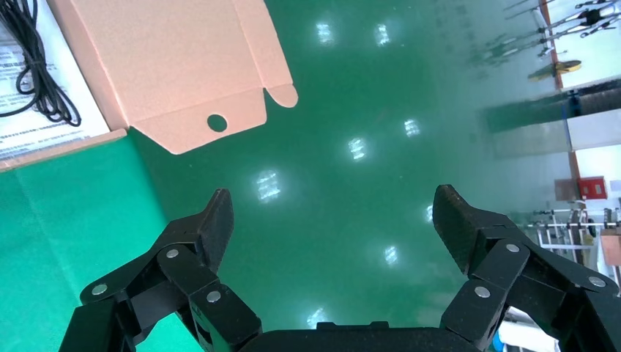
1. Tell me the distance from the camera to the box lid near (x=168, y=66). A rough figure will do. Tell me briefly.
Around 0.36m.
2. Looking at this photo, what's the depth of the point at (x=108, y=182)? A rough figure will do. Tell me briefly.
I'd say 0.35m.
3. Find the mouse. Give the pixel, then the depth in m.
This image doesn't seem to have a mouse in it.
